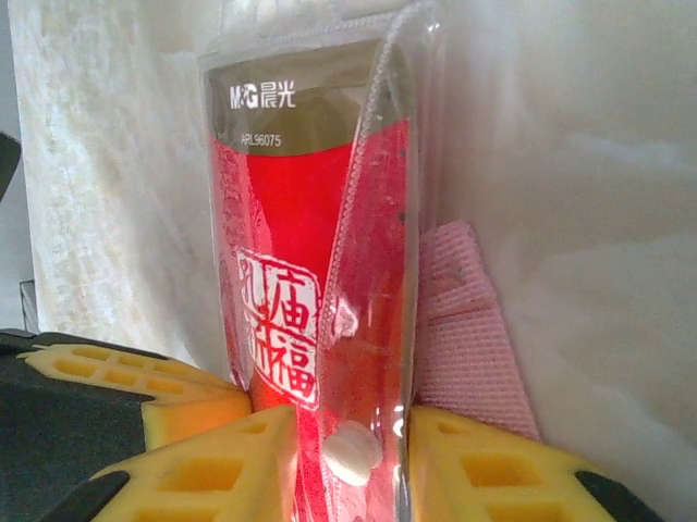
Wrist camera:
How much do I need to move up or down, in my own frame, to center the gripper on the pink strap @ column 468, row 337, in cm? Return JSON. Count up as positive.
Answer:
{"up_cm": 2.5}
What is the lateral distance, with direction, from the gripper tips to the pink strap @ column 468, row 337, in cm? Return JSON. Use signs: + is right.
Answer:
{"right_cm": 2.2}
